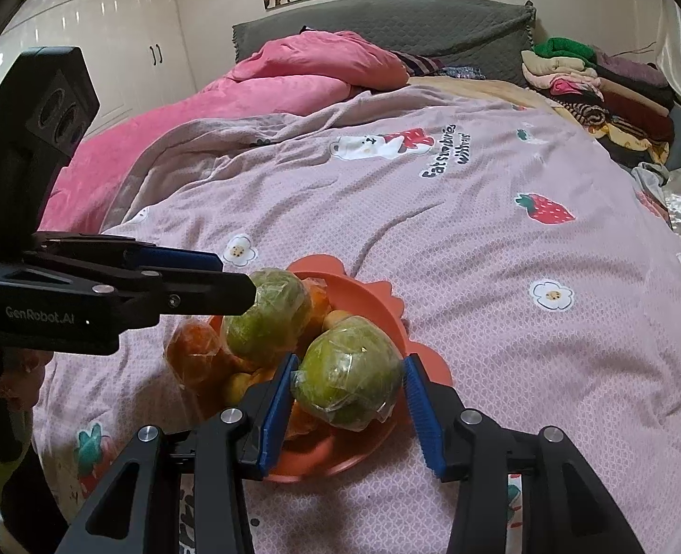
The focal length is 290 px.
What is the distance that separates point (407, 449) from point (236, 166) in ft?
1.419

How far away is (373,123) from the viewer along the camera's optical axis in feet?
1.653

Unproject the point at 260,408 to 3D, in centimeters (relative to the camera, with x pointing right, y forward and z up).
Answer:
(-2.5, 8.0, -4.0)

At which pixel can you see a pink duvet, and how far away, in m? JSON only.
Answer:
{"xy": [277, 87], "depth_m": 0.553}

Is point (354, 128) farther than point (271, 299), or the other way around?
point (354, 128)

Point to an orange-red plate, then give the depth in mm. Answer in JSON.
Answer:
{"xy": [376, 304], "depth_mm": 178}

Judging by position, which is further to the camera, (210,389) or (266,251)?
(266,251)

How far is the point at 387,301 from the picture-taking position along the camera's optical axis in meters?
0.178

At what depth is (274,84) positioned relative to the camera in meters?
0.551

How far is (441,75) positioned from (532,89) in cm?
56.8

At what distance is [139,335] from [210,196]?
201mm

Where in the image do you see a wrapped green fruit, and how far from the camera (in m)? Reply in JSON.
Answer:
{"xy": [268, 326], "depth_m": 0.142}

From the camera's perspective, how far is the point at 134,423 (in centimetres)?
15.6

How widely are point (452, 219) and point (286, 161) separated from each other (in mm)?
265

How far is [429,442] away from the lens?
0.232 feet

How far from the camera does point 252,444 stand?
0.067 m

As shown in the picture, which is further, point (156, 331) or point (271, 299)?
point (156, 331)

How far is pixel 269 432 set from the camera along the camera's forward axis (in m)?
0.073

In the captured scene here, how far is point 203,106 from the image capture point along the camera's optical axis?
44.5 centimetres

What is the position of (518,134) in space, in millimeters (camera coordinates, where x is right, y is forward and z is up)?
(334, 426, 275)
